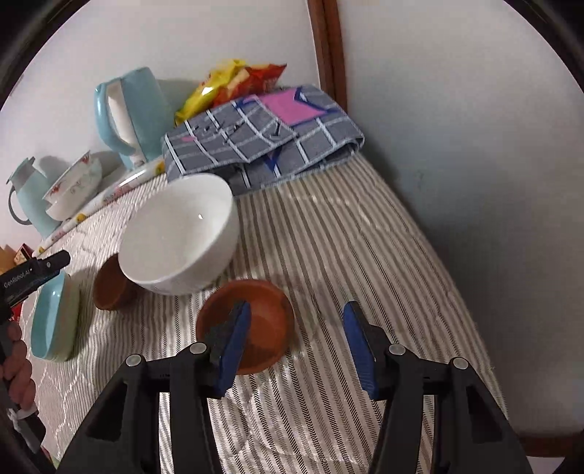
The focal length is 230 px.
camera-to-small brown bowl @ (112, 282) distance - 20 cm
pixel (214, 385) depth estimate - 6 cm
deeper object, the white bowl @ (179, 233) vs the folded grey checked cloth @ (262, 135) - the folded grey checked cloth
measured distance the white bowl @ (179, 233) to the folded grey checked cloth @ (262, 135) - 17 cm
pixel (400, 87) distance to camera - 27 cm
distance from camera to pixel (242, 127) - 28 cm
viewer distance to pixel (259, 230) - 23 cm
